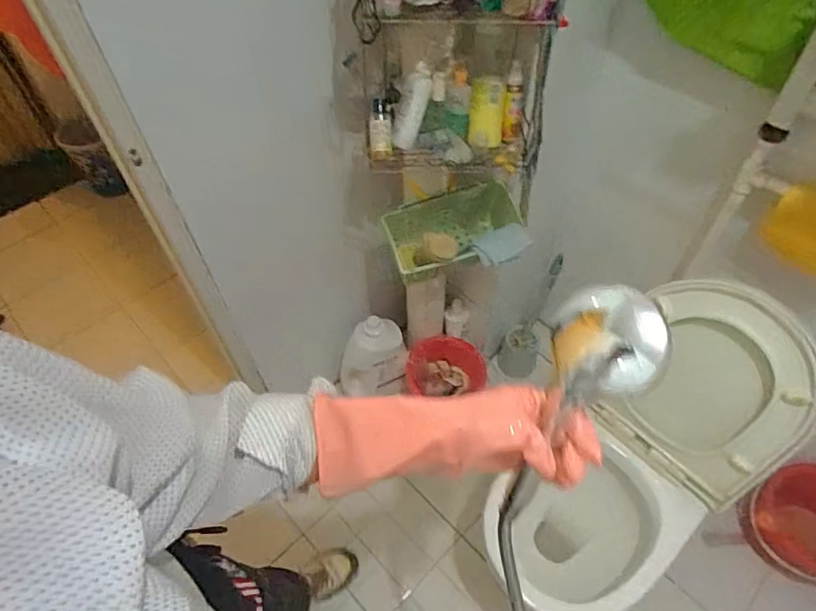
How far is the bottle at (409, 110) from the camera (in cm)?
88.7
